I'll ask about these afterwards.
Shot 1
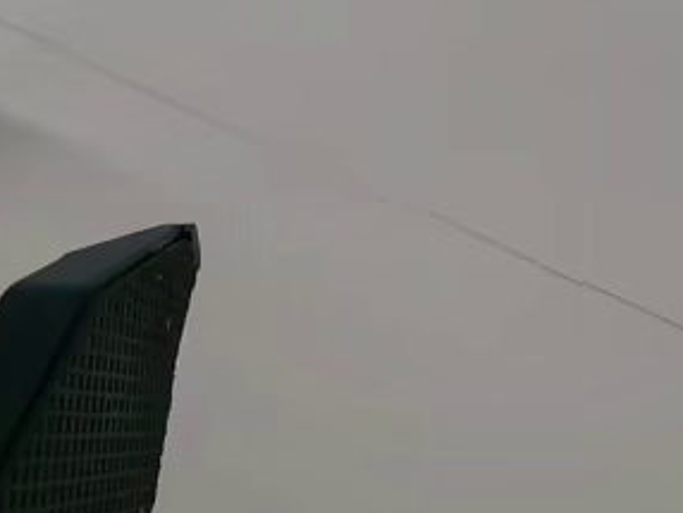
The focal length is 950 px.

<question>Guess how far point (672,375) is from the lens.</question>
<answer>29.1 centimetres</answer>
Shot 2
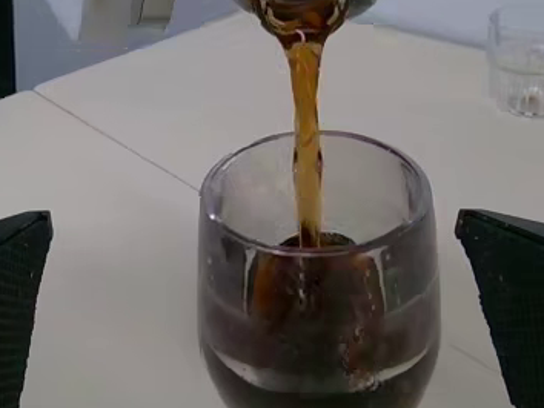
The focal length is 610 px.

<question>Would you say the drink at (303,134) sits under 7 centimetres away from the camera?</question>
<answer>No</answer>
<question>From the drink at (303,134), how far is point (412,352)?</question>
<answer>6.1 centimetres</answer>
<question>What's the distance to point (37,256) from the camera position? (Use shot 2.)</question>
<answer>9.1 centimetres</answer>
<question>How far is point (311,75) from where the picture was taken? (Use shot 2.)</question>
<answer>14.8 centimetres</answer>
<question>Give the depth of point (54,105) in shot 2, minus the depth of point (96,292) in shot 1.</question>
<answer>52.6 centimetres</answer>
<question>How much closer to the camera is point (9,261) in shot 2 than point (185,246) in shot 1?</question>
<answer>2.4 centimetres</answer>
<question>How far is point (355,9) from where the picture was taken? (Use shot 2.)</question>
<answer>15.4 centimetres</answer>
